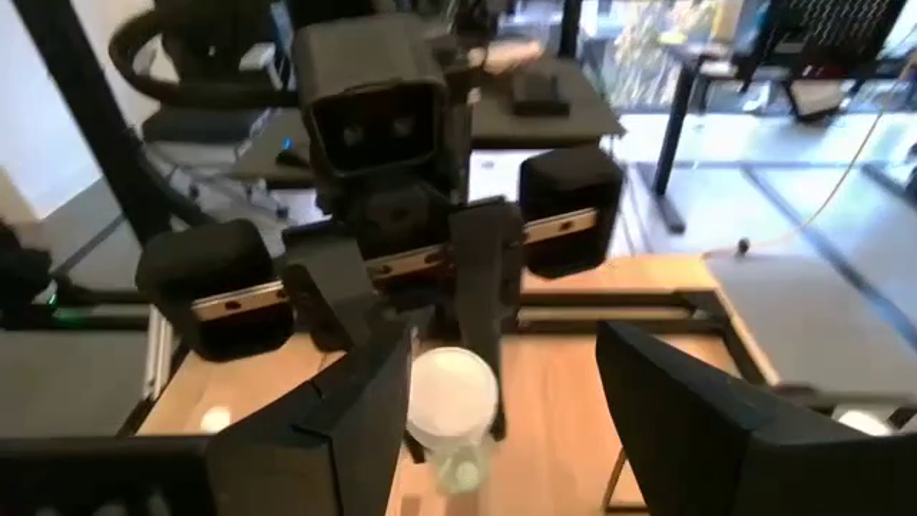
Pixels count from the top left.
> Does the white cap at (x=453, y=380) appear on the right-hand side relative to the gripper?
no
> Give the along-axis distance from the fingertip plane to the white cap at (x=453, y=380). Measure in m.
0.017
> wrist cam: the white cap at (x=453, y=380) above or below the jaws' center line, how far
Measure in m.
down 0.025
